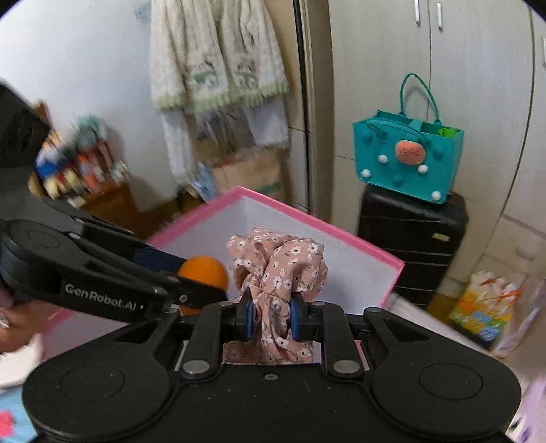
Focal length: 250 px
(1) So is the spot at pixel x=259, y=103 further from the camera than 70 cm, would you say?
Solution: Yes.
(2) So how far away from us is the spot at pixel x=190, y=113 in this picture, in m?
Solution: Approx. 0.864 m.
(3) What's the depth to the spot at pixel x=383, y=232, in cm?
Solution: Approx. 72.5 cm.
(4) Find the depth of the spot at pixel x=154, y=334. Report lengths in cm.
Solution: Approx. 7.3 cm.
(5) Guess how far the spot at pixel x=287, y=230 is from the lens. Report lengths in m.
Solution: Approx. 0.260 m.
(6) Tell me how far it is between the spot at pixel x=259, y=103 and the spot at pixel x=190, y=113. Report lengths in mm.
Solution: Approx. 293 mm.
